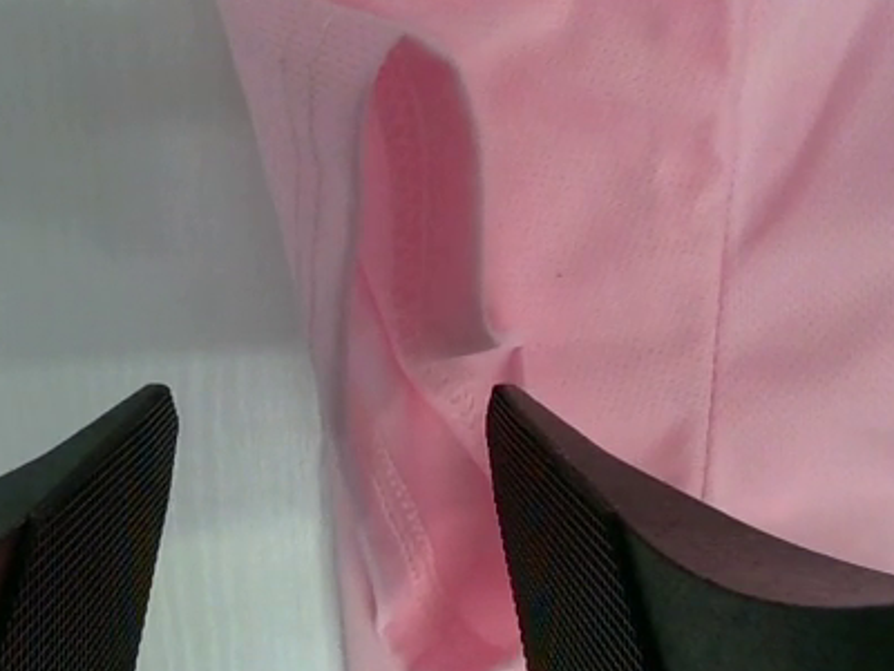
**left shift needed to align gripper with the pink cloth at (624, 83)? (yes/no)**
No

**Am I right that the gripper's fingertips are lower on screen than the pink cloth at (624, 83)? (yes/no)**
Yes

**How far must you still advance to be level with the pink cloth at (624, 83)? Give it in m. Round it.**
0.05

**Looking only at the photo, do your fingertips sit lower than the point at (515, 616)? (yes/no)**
No

